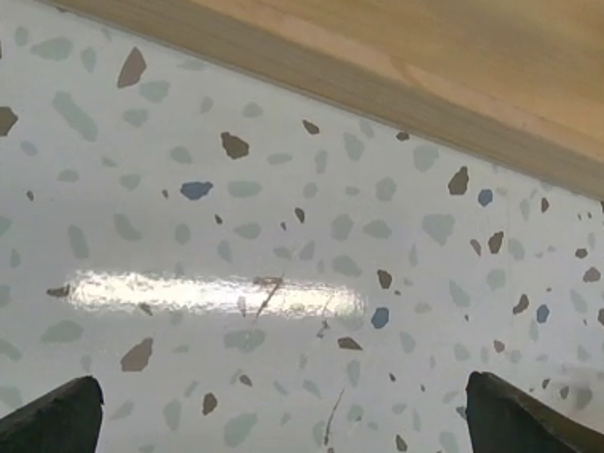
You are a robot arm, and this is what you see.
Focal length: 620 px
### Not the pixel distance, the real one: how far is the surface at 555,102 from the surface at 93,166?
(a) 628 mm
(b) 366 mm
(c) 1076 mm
b

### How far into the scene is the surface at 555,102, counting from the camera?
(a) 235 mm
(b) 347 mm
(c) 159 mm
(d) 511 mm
d

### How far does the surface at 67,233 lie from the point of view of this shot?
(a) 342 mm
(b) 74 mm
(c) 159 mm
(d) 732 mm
a

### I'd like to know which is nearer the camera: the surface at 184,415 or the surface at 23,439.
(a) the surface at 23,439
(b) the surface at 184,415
a

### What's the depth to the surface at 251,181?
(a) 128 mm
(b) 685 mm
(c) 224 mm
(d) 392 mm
d

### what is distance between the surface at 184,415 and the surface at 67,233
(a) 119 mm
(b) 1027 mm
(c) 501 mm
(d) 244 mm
a

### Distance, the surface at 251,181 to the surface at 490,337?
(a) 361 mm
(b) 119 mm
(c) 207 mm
c

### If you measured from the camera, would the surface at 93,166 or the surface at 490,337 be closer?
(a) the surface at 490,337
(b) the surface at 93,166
b

